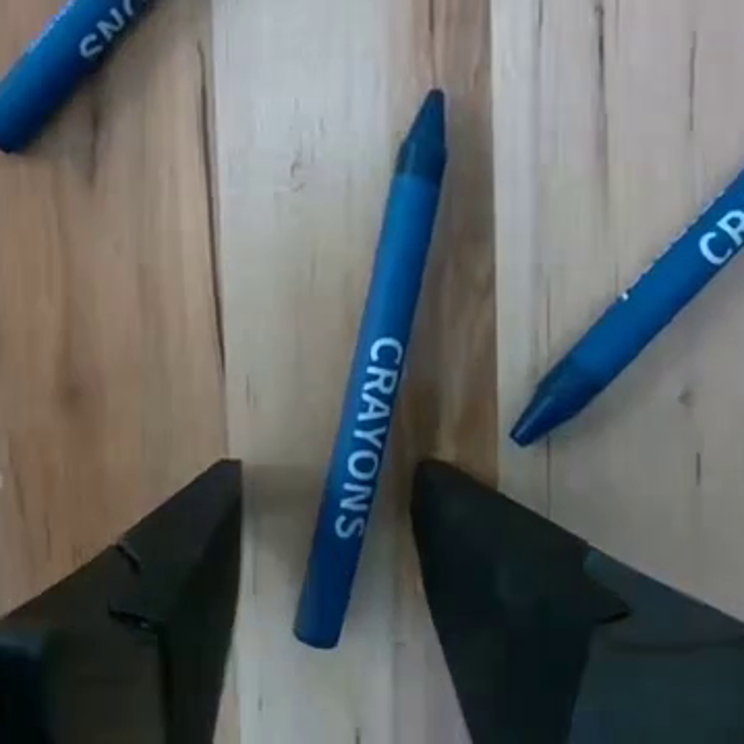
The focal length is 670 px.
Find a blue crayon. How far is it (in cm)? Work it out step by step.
Position in the image: (367, 392)
Edge pixels: (315, 647), (437, 92)
Apparent size = sqrt((437 - 315)**2 + (647 - 92)**2) = 568 px
Real size ~ 8.7 cm
Depth = focal length * real size / apparent size = 670 * 8.7 / 568 = 10.3 cm
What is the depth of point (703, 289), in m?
0.106
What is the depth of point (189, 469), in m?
0.112
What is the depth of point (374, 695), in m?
0.113
